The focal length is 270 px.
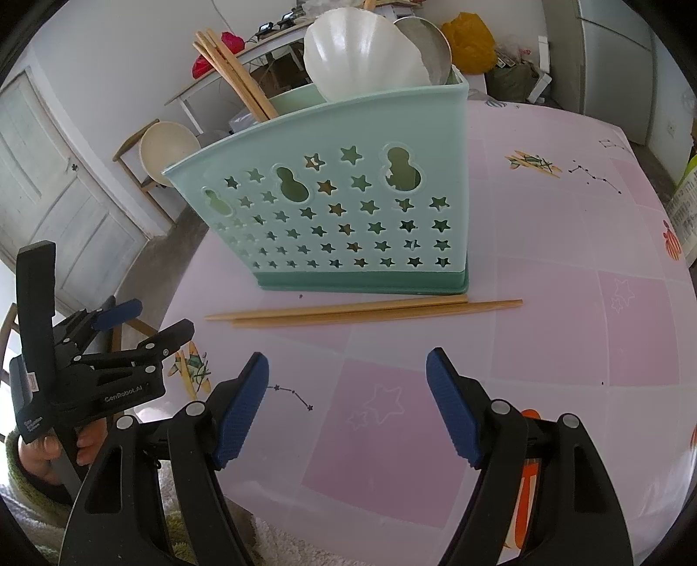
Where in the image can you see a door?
(52, 173)

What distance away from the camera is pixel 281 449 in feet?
0.52

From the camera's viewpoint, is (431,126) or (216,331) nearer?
(431,126)

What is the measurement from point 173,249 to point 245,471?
5.237ft

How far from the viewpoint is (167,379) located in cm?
22.4

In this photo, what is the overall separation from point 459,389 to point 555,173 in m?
0.29

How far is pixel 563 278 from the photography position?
15.6cm

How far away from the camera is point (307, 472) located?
0.476ft

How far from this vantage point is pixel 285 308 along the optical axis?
225 mm

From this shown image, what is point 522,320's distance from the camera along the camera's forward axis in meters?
0.15

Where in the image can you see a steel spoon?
(429, 47)

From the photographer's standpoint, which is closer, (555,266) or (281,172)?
(281,172)

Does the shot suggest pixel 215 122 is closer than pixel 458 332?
No

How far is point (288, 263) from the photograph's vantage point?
20.4 centimetres

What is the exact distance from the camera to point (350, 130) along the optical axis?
0.10 meters

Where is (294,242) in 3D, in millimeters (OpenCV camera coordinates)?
(-34, -31, 180)

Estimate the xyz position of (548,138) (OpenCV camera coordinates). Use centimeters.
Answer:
(28.4, -20.9, 24.6)

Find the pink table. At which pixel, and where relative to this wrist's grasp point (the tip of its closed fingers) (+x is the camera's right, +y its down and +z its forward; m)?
(566,261), offset (0.180, -0.059, 0.033)

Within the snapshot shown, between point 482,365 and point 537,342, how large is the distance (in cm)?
4.4

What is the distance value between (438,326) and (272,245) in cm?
13.0

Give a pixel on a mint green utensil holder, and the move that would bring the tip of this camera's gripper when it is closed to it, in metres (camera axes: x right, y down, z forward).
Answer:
[348,209], offset (0.001, -0.080, 0.013)
